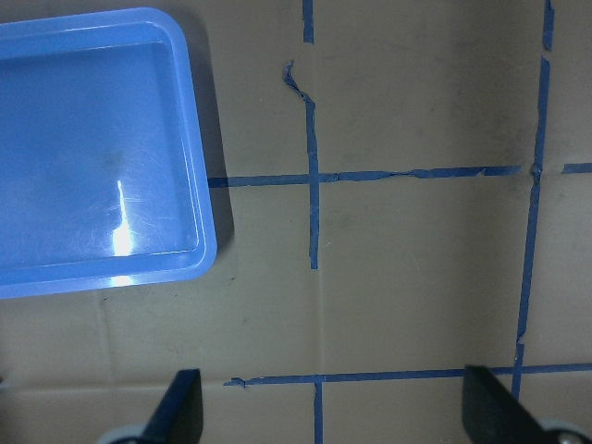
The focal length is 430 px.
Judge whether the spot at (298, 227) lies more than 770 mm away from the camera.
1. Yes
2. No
2.

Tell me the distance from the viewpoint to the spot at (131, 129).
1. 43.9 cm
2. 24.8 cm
1.

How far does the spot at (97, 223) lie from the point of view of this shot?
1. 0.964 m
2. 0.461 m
2.

